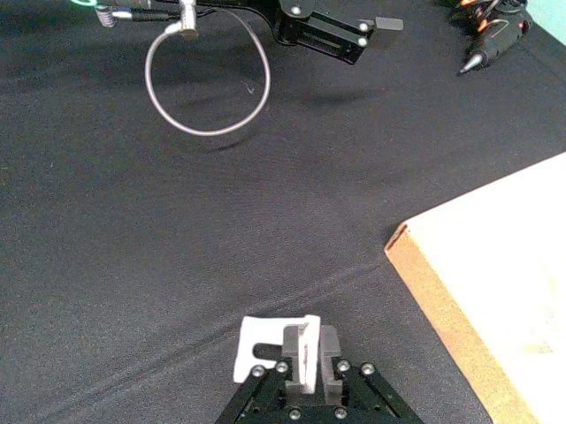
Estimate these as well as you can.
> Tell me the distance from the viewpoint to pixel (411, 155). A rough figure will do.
Pixel (411, 155) appears at a camera distance of 284mm.
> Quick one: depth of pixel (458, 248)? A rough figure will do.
The depth of pixel (458, 248) is 241mm.
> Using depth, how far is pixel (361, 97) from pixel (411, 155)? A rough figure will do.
From pixel (361, 97) to pixel (411, 155) it is 73mm.
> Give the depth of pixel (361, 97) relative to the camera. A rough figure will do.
The z-distance from the camera to pixel (361, 97) is 313mm.
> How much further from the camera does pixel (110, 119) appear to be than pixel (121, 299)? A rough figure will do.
Pixel (110, 119) is more remote from the camera than pixel (121, 299) by 68mm.
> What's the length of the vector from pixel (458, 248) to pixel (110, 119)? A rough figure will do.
The actual distance between pixel (458, 248) and pixel (110, 119) is close to 281mm.
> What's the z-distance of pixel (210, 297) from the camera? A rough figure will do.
The camera is separated from pixel (210, 297) by 214mm.
